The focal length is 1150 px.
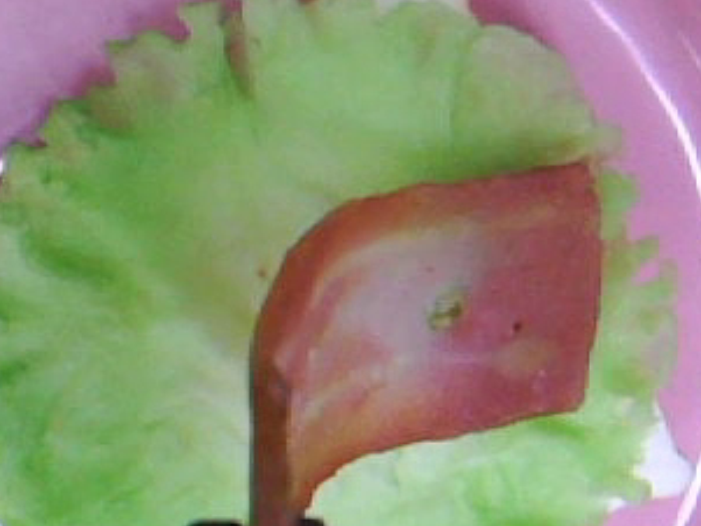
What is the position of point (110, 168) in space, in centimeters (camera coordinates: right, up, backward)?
(-3.7, 1.5, -17.4)

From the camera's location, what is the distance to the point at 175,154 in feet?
0.576

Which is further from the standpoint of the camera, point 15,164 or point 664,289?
point 664,289

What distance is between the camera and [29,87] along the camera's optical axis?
185 mm

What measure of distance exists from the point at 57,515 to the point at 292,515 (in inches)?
3.20

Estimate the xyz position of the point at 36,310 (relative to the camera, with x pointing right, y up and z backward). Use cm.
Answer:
(-4.9, -0.7, -17.5)

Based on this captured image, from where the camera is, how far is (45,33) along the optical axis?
0.602 ft

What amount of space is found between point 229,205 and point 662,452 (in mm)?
87

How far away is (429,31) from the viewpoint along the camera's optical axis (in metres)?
0.181

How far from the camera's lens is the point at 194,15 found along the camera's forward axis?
172mm

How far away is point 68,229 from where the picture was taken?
174 millimetres

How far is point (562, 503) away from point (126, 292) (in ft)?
0.272

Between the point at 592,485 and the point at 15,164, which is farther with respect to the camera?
the point at 592,485

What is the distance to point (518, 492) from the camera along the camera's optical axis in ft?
0.649

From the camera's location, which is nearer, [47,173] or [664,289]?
[47,173]

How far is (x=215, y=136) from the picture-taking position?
0.176 meters

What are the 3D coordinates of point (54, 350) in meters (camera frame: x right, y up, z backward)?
(-0.046, -0.014, -0.176)

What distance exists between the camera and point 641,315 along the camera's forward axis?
193 millimetres

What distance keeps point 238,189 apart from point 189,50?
0.022m

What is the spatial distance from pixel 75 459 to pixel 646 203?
10.5cm

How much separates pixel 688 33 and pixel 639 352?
0.172ft
